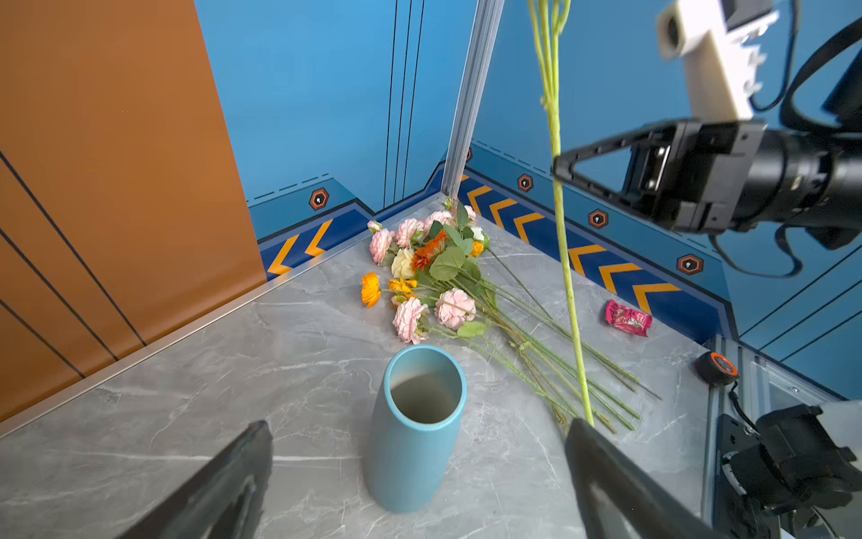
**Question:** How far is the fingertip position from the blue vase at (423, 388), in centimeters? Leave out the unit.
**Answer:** 21.7

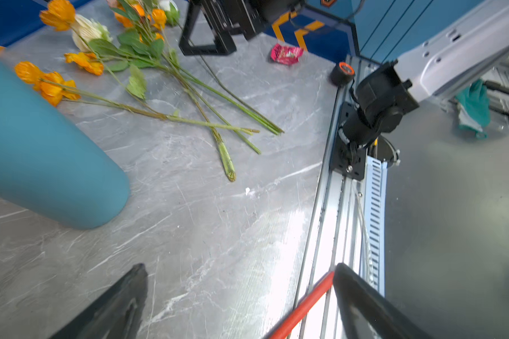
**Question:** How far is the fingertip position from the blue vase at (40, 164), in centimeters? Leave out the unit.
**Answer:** 19.2

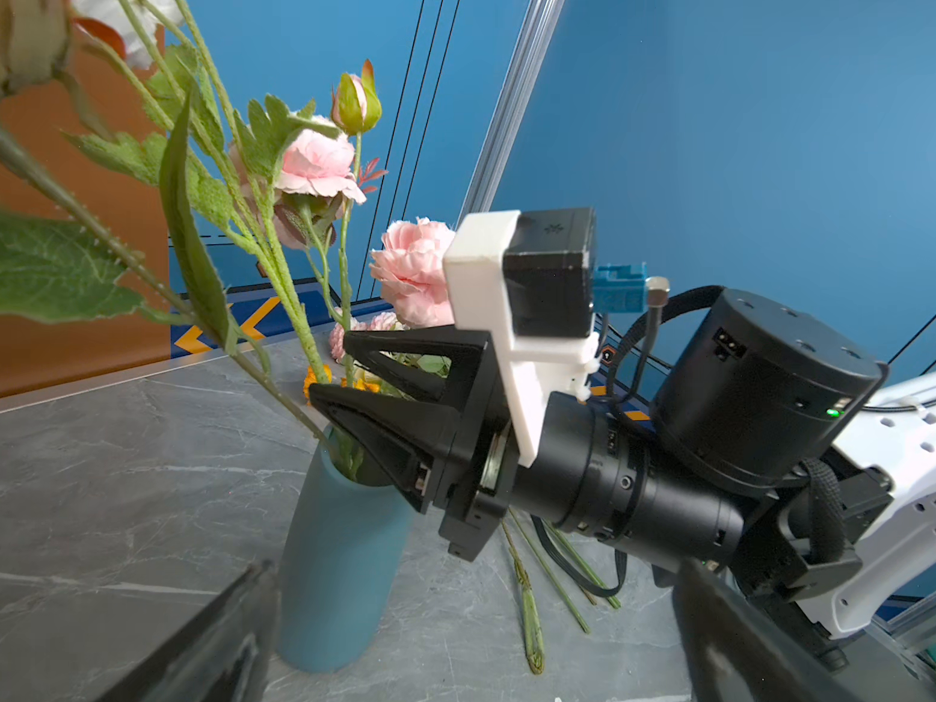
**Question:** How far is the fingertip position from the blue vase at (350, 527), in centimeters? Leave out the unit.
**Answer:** 19.2

